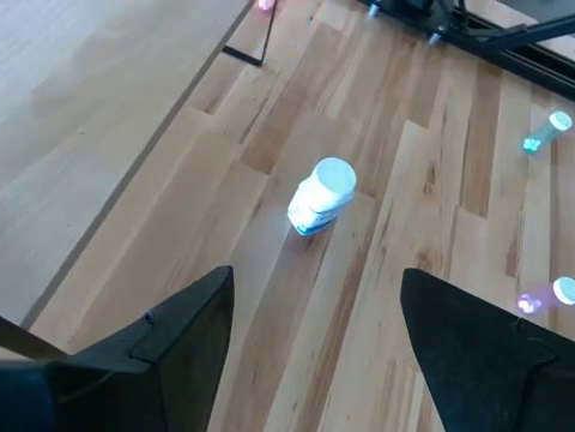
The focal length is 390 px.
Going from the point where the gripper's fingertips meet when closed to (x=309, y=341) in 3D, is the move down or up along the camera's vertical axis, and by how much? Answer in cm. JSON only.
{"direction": "down", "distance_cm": 9.7}

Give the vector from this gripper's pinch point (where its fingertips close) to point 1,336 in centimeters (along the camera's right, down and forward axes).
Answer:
(-13.6, 3.3, 6.0)

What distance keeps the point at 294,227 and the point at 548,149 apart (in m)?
0.413

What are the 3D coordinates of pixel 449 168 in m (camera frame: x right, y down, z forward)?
(0.209, -0.061, 0.496)

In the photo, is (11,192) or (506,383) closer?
(506,383)

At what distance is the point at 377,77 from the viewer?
0.544 meters

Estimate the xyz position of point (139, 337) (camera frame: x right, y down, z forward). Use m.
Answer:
(-0.025, 0.020, 0.065)

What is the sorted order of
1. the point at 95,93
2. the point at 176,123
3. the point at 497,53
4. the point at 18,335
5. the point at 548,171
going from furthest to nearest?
the point at 497,53
the point at 548,171
the point at 176,123
the point at 95,93
the point at 18,335

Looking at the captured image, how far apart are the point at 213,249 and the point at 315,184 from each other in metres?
0.119

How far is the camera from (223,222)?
39.5 centimetres

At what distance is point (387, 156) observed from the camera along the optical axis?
0.482 metres

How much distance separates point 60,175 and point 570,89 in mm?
720

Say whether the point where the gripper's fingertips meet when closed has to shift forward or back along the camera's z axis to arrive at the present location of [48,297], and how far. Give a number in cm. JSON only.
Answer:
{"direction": "forward", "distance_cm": 9.1}

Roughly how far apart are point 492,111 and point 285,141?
1.085ft

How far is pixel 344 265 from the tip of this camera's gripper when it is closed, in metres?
0.299

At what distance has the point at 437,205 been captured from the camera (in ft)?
1.525

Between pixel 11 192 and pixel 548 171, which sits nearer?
pixel 11 192

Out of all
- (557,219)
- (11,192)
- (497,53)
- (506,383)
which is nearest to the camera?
(506,383)

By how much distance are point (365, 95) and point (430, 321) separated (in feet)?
1.565

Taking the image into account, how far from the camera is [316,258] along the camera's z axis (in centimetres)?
40.0

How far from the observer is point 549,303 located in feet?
1.292

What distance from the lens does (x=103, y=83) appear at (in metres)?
0.260

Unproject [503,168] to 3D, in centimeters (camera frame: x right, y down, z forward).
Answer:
(29.2, -6.4, 51.8)

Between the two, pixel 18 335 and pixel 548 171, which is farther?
pixel 548 171

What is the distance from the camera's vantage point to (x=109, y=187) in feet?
0.749

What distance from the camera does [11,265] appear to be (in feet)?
0.650

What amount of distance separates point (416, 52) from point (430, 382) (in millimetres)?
598
